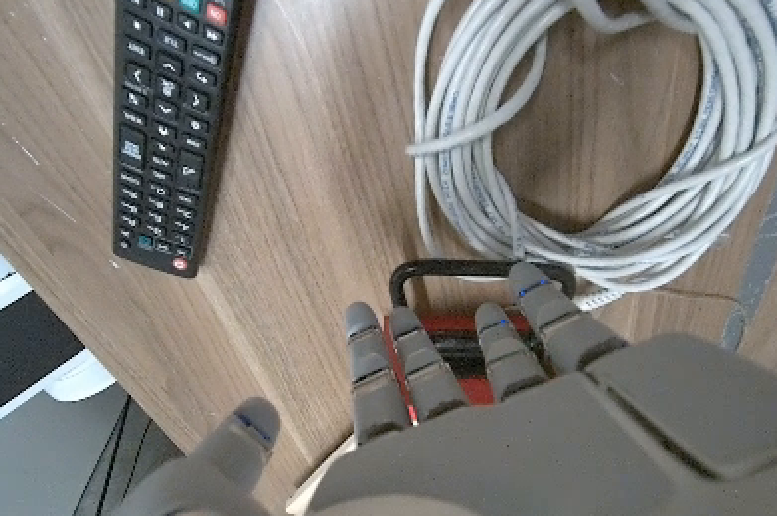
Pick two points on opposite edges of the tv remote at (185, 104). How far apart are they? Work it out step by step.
Physical size ≈ 4.9 cm
Opposite edges: (117, 103), (224, 106)
Size in the image = sqrt((224 - 117)^2 + (106 - 103)^2) = 107 px
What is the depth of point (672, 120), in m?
0.232
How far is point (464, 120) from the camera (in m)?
0.200
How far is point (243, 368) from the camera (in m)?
0.339
